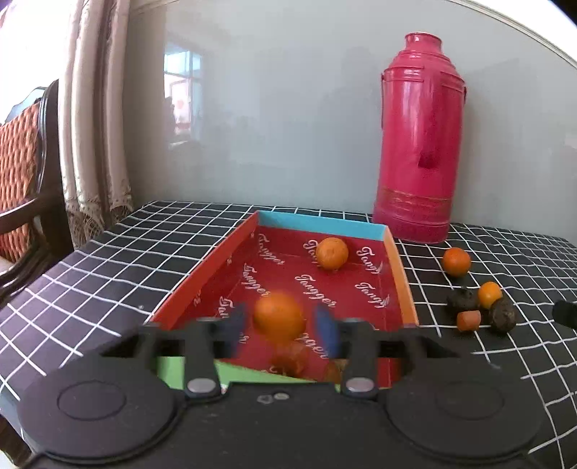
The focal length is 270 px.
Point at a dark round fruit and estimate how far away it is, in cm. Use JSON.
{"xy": [501, 313], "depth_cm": 20.2}
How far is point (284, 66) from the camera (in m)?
0.467
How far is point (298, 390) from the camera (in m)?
0.059
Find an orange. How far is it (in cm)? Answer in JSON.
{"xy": [331, 253], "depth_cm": 30.7}
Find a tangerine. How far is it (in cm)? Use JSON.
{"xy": [279, 318], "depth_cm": 13.4}
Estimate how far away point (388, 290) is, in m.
0.250
